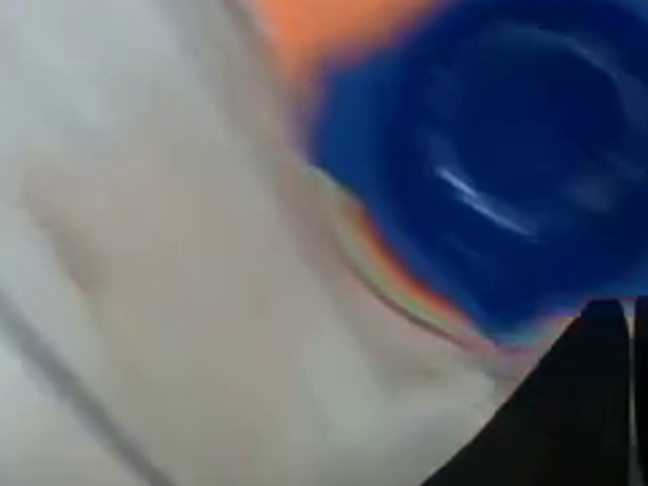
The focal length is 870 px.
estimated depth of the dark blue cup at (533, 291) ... 13.0cm
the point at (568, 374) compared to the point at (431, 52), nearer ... the point at (568, 374)
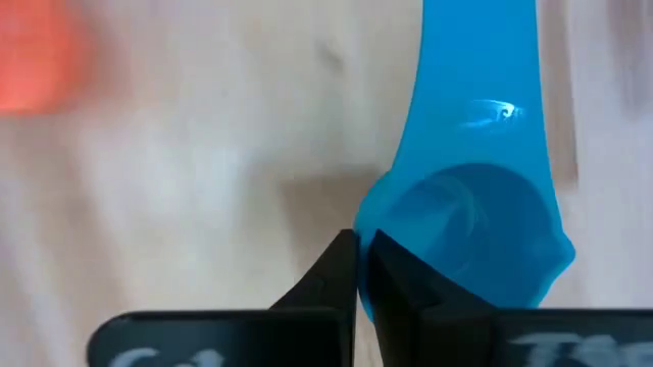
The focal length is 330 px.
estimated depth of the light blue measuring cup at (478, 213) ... 13.5cm
